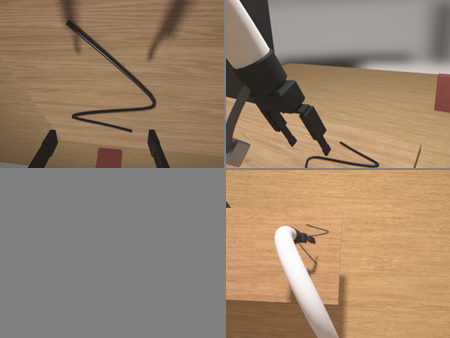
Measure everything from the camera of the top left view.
The camera sees point 26,52 at a depth of 8.1 in.
How much farther point 205,123 is than point 186,36 from the camera: 4.5 in.
The distance separating point 52,106 and point 205,123 is roughly 12.9 in.
